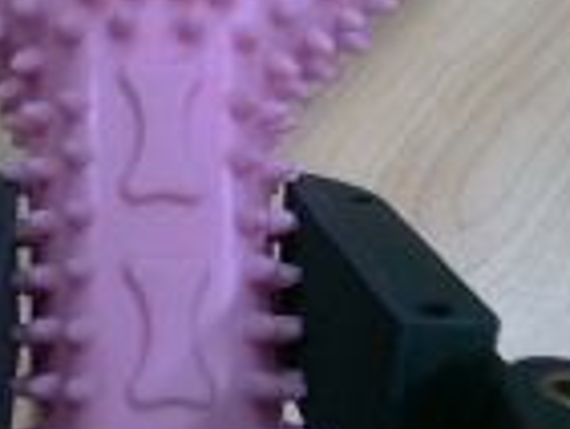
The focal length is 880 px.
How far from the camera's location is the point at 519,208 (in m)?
0.239

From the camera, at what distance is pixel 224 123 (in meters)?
0.098

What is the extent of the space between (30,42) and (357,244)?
0.150ft

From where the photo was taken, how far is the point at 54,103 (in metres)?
0.095

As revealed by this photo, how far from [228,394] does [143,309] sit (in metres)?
0.012

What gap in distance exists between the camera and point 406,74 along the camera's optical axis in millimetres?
241

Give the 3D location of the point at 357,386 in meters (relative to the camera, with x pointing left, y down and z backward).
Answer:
(-0.006, 0.016, -0.084)

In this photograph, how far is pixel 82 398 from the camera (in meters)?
0.082

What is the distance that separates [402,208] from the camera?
229mm

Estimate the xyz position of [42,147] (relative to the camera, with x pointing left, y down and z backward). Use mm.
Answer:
(27, -8, -96)

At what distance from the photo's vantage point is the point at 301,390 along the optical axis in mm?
91

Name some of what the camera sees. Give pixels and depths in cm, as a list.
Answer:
- pink spiky rubber bone (147,176): 9.3 cm

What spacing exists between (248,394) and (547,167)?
173 millimetres

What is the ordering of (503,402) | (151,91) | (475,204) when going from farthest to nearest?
(475,204)
(151,91)
(503,402)

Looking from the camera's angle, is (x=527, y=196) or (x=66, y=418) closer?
(x=66, y=418)

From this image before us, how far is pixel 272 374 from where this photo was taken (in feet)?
0.296

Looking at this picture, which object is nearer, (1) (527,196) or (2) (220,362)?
(2) (220,362)

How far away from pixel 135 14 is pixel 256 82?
0.055ft
